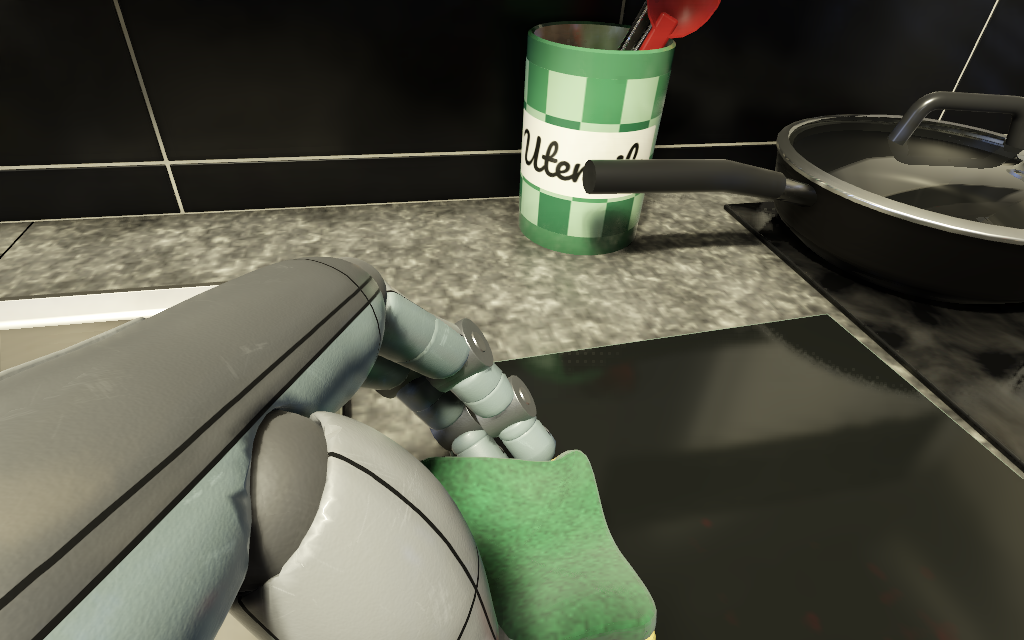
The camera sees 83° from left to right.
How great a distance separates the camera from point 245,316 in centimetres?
9.5

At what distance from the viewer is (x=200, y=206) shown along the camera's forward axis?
52.8 centimetres

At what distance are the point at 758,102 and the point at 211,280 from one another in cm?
53.9

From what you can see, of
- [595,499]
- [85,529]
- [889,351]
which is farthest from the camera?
[889,351]

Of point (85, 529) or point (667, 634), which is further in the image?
point (667, 634)

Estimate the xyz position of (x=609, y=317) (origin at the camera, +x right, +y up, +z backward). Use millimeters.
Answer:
(73, 2, -435)

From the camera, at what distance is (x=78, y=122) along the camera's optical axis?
1.531 feet

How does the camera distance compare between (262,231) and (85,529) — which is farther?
(262,231)

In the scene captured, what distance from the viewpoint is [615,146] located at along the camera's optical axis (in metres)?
0.45

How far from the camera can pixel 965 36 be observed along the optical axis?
59.5 cm

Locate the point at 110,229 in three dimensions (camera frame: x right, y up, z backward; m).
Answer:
(-0.349, 0.079, -0.503)

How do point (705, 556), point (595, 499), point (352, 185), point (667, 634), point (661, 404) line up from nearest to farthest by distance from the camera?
point (595, 499) < point (667, 634) < point (705, 556) < point (661, 404) < point (352, 185)

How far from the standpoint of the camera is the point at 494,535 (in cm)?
19.2

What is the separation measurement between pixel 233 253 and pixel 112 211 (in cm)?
13.3

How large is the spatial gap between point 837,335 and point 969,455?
11.3cm

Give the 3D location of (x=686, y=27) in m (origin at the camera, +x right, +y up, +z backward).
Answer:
(0.134, 0.224, -0.443)

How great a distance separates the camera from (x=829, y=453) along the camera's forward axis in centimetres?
32.8

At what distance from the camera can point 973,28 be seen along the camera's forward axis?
1.943 ft

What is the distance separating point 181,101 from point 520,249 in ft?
1.00

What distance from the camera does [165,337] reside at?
8.3 centimetres

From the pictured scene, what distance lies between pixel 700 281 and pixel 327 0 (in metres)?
0.37

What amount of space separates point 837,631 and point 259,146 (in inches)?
20.83

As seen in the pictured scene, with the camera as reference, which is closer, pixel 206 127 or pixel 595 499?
pixel 595 499
